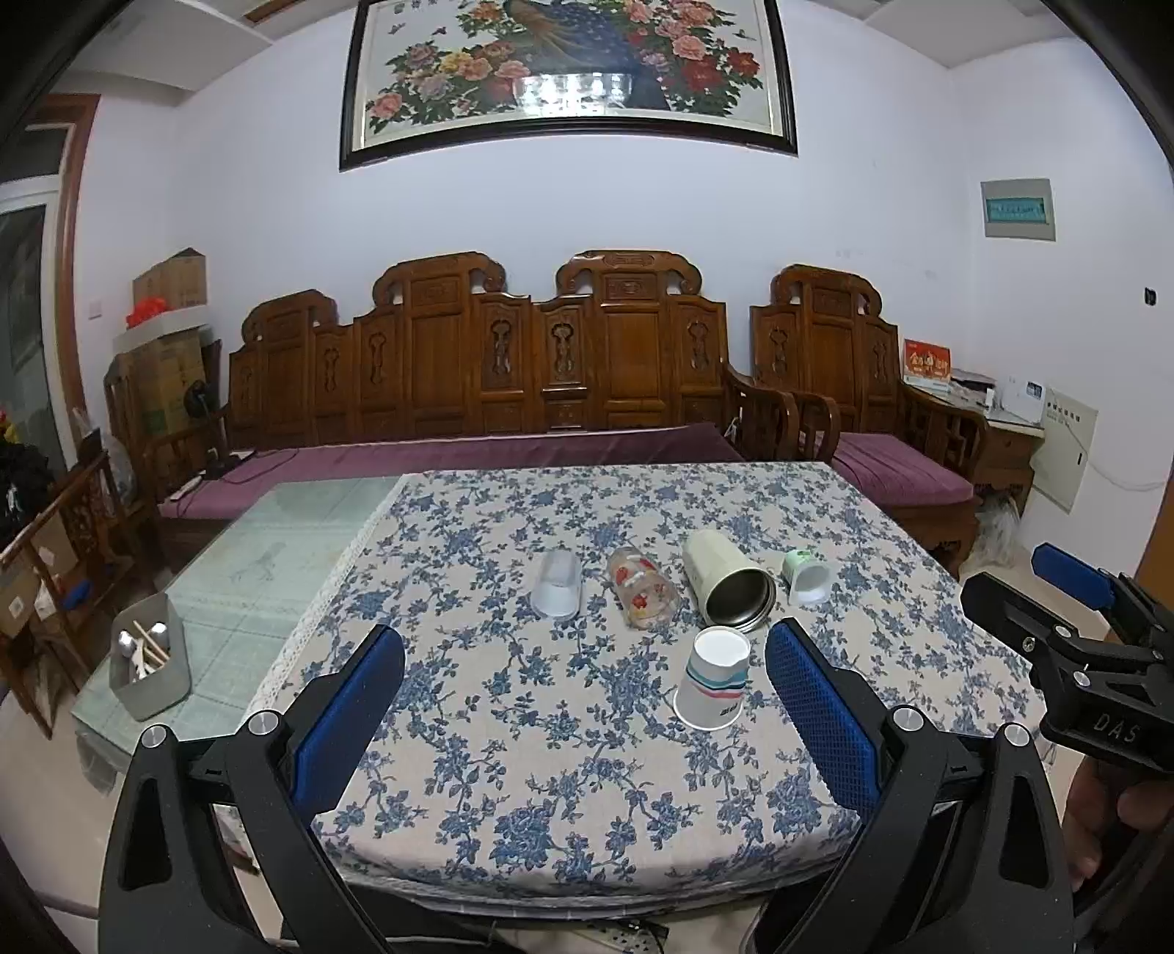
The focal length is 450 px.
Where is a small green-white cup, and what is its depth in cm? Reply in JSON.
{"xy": [805, 577], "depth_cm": 53.6}
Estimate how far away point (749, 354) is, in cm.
162.2
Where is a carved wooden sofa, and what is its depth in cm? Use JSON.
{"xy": [478, 366], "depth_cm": 156.9}
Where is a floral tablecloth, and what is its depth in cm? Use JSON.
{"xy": [557, 748], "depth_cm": 37.6}
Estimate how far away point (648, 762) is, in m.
0.358
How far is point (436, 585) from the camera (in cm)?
60.7
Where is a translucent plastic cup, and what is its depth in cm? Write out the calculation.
Pixel: (557, 583)
Opposite edges: (553, 621), (560, 548)
Size in the image = √((560 − 553)² + (621 − 548)²) = 73 px
Physical size ≈ 9.5 cm
Depth = focal length × physical size ÷ size in the image = 450 × 9.5 ÷ 73 = 58.6 cm
